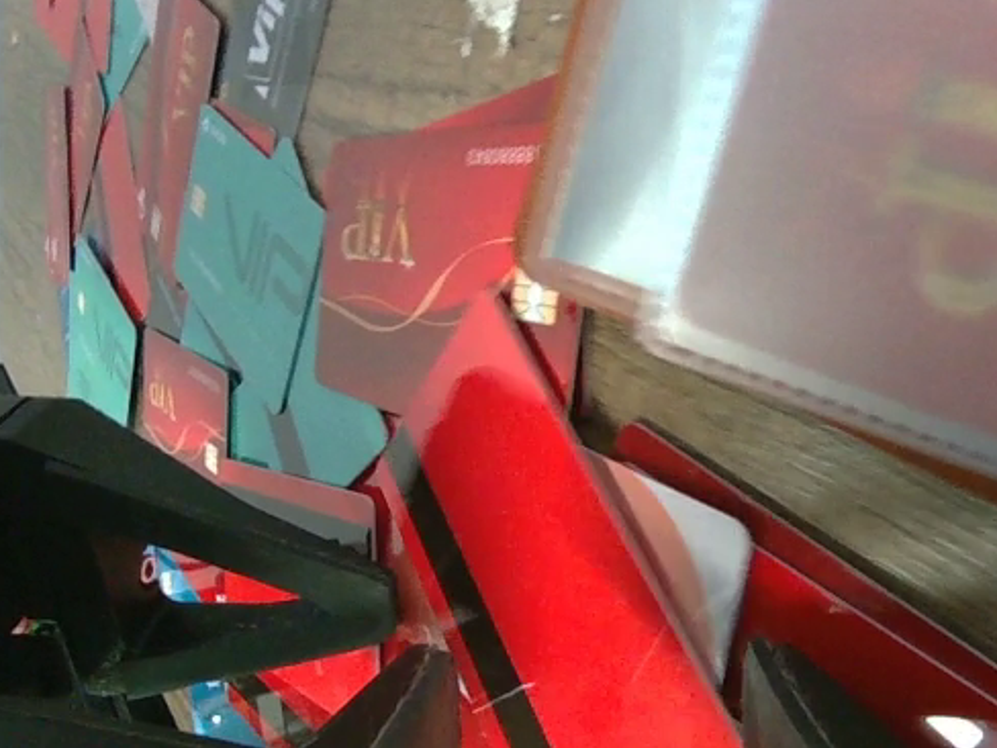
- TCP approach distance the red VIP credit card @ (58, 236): 30.0 centimeters
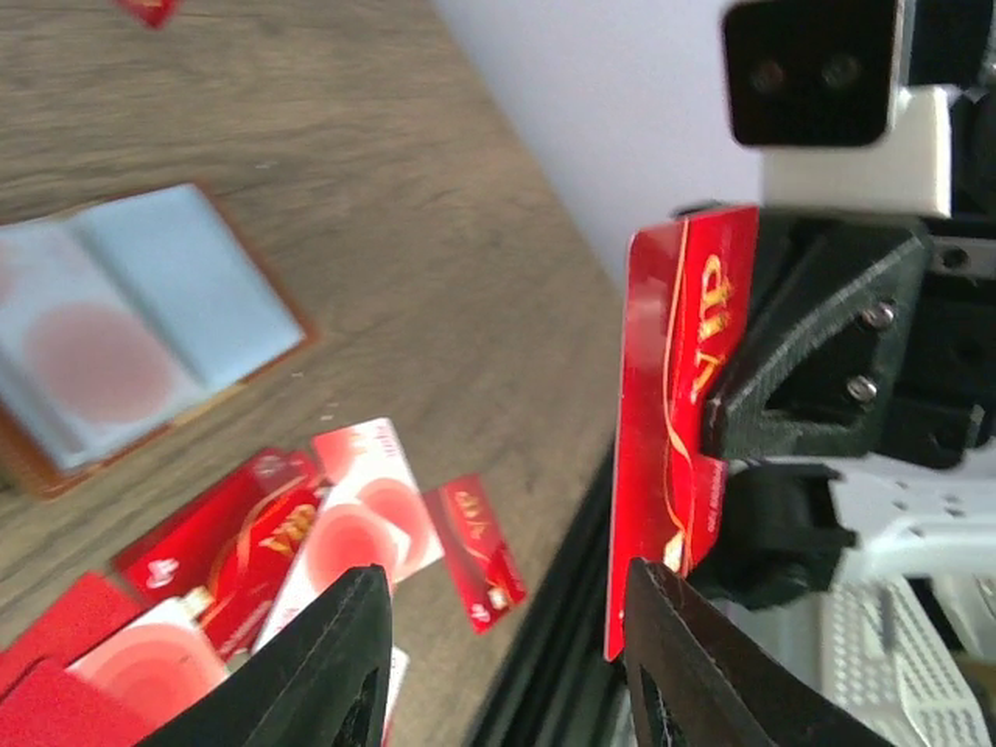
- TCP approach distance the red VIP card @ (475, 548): 21.9 centimeters
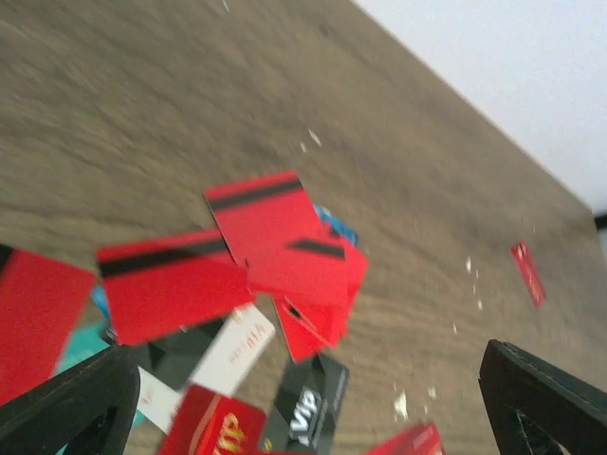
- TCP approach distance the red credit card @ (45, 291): 7.8 centimeters
